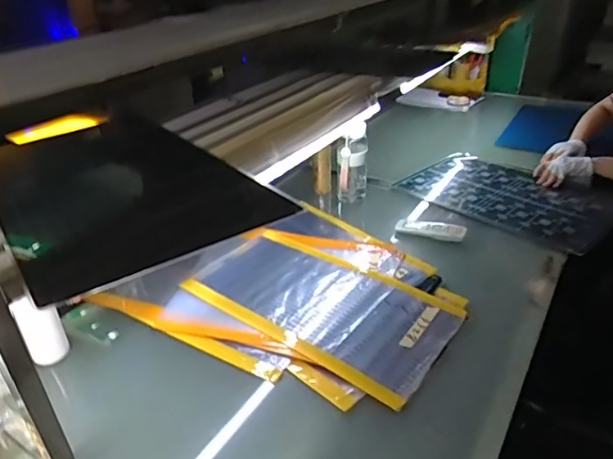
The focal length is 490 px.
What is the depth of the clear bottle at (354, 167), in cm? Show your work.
Opposite edges: (352, 122), (352, 202)
True size ~ 22.0 cm
Size in the image = 202 - 122 = 80 px
Distance = focal length * true size / size in the image = 490 * 22.0 / 80 = 134.8 cm
